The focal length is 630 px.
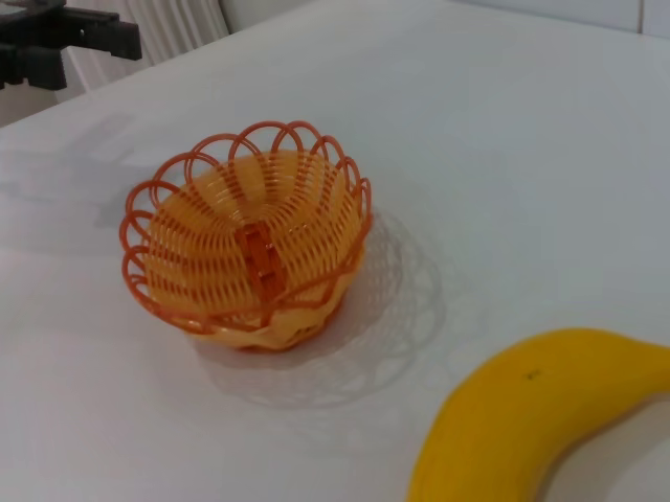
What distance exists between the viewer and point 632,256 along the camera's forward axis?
0.27 metres

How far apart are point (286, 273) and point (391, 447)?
115 millimetres

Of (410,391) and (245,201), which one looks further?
(245,201)

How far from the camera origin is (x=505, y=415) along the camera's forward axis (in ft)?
0.67

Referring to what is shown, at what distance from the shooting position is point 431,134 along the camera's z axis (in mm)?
412

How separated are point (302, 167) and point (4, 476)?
20.6cm

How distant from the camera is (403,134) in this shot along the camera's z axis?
422mm

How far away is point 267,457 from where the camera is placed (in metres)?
0.23

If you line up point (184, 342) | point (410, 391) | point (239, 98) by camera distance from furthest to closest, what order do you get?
1. point (239, 98)
2. point (184, 342)
3. point (410, 391)

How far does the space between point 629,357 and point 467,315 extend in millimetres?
70

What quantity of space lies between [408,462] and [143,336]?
6.11 inches

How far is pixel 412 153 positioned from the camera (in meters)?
0.40

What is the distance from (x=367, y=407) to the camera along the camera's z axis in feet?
0.80

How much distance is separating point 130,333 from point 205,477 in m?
0.11

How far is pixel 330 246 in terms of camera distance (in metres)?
0.32

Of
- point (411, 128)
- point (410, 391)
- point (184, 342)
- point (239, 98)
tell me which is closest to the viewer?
point (410, 391)

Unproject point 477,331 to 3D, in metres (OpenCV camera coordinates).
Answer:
(0.056, 0.032, 0.260)

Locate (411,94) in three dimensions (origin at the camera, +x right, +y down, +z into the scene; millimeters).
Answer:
(52, -117, 472)

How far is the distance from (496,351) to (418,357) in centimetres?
3.1

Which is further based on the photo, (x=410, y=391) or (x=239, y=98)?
(x=239, y=98)

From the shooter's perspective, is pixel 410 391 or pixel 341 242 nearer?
pixel 410 391

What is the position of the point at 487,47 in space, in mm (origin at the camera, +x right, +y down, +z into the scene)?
(116, -164, 511)

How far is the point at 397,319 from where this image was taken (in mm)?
278
